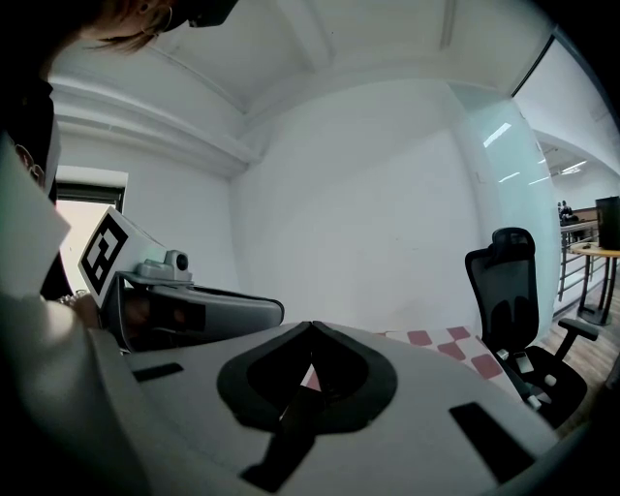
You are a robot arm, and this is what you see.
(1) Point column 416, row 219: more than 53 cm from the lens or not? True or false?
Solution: true
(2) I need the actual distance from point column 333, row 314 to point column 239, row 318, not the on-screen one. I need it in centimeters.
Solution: approximately 113 cm
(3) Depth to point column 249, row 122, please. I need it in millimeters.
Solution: approximately 1349 mm
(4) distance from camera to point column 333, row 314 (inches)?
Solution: approximately 43 in
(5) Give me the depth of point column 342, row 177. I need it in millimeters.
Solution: approximately 1006 mm
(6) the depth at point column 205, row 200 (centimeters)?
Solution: approximately 124 cm
